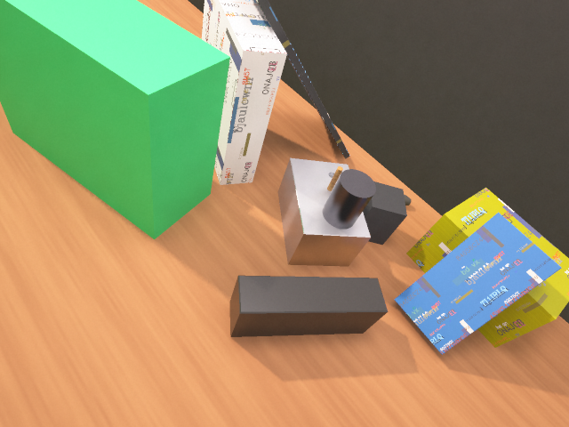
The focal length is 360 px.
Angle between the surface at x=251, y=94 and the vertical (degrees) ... 0
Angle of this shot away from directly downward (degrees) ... 41
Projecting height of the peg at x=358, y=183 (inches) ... 1.6
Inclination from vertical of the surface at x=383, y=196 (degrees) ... 90
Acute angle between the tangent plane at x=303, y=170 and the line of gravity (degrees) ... 90
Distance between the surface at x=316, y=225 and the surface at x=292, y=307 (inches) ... 3.0
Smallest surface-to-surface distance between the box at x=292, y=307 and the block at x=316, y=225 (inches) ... 1.4
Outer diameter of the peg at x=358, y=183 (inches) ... 1.2
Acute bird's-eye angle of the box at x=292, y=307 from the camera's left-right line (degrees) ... 7
